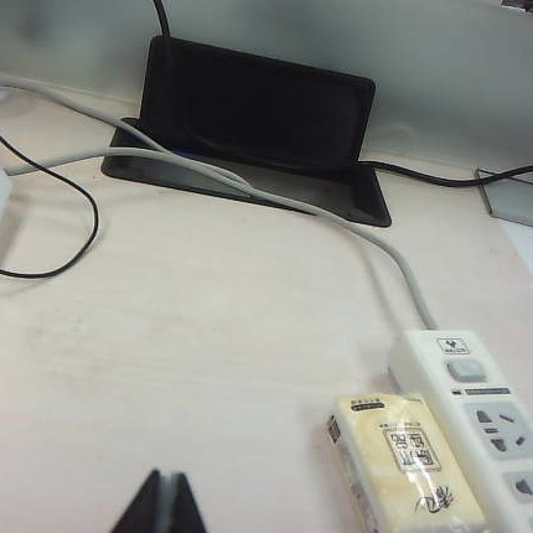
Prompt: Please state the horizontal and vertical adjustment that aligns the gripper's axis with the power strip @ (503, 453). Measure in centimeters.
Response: Shift 15.3 cm right and 15.0 cm down.

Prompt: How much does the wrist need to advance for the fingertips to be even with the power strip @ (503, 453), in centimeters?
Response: 14.3 cm or so.

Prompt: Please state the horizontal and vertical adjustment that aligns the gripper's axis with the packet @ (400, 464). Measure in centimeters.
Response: The gripper should go 9.6 cm right and 14.6 cm down.

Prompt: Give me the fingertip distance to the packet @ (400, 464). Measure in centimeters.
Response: It measures 21.9 cm.

